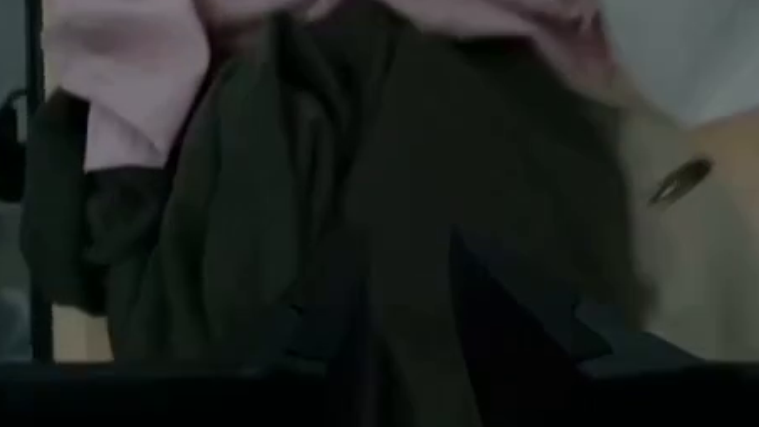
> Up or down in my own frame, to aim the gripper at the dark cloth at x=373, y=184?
Down.
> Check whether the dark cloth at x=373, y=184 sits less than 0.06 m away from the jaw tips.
No.
